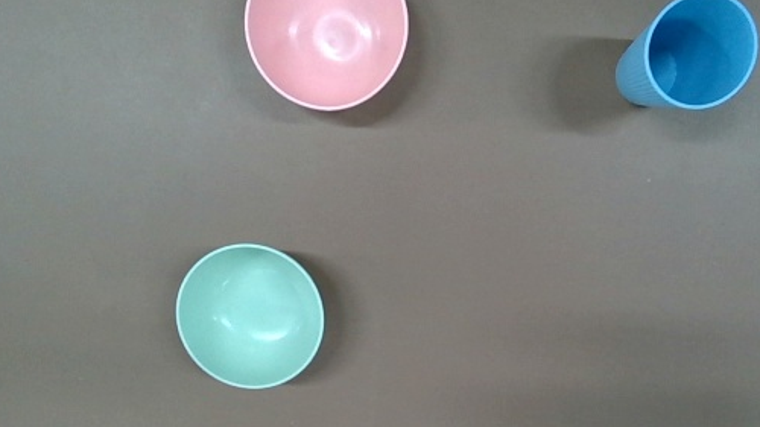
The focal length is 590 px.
The span of the green bowl seen at column 250, row 304 from edge to edge is 133 mm.
The camera is separated from the green bowl seen at column 250, row 304 by 577 mm.
The distance from the green bowl seen at column 250, row 304 to the pink bowl seen at column 327, row 23 is 271 mm.
